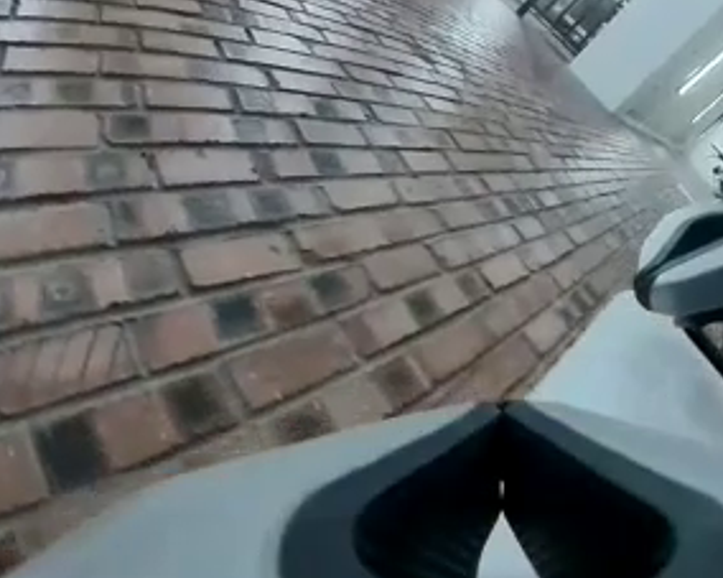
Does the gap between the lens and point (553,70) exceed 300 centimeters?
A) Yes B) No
B)
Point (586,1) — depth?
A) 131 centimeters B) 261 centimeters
B)
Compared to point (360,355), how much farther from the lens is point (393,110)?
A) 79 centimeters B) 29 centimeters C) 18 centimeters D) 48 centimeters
B)
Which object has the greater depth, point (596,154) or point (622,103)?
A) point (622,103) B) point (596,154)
A)
